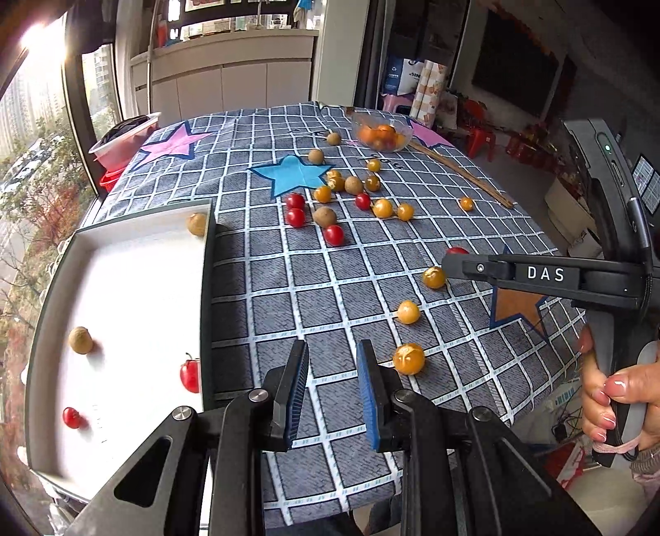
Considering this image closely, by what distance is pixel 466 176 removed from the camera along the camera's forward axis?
0.42 m

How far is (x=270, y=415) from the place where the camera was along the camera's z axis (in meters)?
0.07

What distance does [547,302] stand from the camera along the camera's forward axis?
25.0 centimetres

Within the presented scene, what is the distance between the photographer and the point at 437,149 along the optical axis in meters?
0.49

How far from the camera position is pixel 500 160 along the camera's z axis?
2.18 m

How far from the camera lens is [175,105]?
1.08 meters

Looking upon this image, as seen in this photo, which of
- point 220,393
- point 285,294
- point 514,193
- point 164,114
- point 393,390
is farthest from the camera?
point 514,193

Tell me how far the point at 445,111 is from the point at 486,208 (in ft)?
6.42

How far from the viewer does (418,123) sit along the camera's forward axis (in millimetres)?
605

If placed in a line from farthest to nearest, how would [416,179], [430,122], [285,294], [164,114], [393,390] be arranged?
[430,122], [164,114], [416,179], [285,294], [393,390]

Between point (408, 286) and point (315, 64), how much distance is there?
1685 millimetres

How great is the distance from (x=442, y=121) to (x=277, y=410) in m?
2.33

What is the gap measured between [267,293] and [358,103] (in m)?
1.79

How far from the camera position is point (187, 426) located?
5.7cm

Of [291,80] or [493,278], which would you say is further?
[291,80]

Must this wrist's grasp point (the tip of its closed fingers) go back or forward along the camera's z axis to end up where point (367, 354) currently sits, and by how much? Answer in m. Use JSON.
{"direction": "back", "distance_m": 0.029}

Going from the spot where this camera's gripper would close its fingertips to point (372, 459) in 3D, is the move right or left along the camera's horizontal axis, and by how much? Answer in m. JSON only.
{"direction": "right", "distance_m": 0.028}

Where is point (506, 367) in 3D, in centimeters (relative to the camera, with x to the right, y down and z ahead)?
(16.5, 8.1, 19.0)

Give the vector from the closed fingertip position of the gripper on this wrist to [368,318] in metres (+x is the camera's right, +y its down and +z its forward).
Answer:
(0.031, -0.003, 0.086)

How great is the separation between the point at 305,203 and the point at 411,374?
21.7 centimetres

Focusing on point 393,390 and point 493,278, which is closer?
point 393,390

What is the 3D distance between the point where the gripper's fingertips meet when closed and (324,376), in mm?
62

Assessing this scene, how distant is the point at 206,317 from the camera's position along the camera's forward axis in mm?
181

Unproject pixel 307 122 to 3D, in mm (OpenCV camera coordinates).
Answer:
(-58, -370, 507)

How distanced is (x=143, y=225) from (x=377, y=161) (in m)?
0.35

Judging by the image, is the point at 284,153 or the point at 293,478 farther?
the point at 284,153

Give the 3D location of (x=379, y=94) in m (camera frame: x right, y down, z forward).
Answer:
(0.332, -1.336, 1.437)
